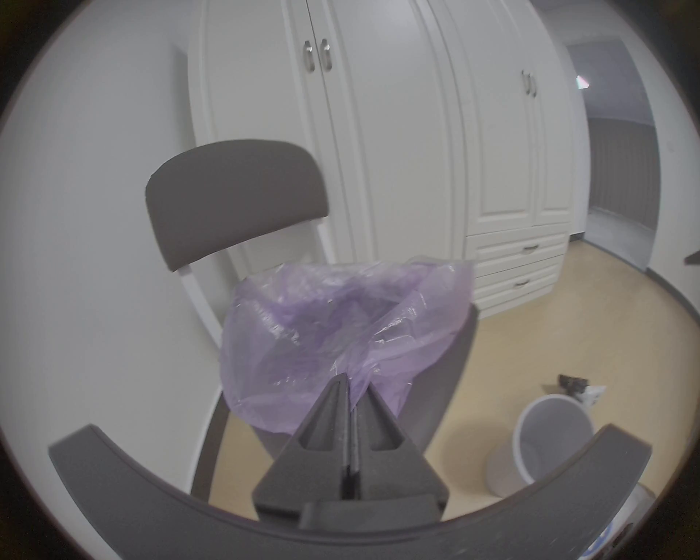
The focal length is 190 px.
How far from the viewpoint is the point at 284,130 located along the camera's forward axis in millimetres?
403

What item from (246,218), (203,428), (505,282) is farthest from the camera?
(505,282)

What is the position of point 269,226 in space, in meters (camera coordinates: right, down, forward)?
(-0.164, -0.112, 0.365)

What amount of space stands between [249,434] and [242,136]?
949mm

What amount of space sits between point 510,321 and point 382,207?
0.835 meters

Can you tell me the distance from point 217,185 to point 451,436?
0.846 m

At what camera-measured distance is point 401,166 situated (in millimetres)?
477

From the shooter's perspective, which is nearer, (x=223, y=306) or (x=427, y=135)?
(x=427, y=135)

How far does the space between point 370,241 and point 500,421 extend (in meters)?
0.716

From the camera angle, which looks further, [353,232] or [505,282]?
[505,282]

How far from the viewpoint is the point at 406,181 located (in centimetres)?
49.9

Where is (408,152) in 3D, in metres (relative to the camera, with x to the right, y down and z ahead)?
(0.167, -0.365, 0.459)

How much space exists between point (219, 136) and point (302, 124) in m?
0.240

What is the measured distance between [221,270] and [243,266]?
28.2 centimetres

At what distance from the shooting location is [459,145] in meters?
0.451

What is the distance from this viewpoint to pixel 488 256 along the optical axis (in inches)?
25.03

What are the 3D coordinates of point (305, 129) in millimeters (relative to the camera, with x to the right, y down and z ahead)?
(-115, -398, 409)

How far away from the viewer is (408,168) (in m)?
0.480

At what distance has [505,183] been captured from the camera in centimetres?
51.1

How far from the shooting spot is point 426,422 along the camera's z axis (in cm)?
16.2

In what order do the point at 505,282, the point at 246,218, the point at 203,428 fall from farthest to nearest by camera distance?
the point at 505,282, the point at 203,428, the point at 246,218

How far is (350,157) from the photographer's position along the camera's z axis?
456mm

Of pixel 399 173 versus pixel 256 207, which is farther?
pixel 399 173
